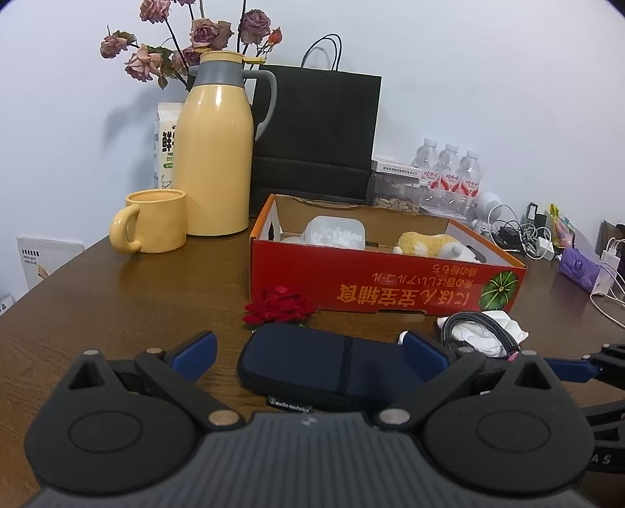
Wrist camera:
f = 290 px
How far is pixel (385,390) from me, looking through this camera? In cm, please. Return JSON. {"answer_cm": 16.8}
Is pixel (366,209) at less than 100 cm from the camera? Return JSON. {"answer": true}
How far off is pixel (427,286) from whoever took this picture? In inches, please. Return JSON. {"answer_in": 11.3}
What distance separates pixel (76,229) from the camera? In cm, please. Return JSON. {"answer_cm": 69.9}
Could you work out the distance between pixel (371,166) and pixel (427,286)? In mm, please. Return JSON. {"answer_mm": 338}
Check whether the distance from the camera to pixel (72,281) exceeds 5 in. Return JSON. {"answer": true}
